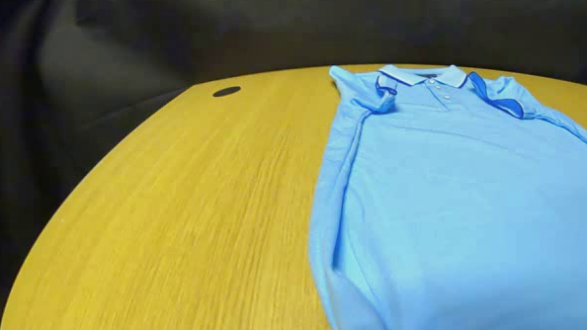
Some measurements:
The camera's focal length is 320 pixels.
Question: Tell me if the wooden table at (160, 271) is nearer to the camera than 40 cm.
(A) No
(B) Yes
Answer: B

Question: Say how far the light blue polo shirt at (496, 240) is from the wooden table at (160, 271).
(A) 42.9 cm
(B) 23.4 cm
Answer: B

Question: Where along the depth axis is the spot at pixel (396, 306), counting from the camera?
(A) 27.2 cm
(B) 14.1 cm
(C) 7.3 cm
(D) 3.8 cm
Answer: B

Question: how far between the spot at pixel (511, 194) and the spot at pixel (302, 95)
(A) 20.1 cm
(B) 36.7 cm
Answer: B

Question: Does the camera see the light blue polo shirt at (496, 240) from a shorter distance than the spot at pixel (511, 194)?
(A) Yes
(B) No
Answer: A

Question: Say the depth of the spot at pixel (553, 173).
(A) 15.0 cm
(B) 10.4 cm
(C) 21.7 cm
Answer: C

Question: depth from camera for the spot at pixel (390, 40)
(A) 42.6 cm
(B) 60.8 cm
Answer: B

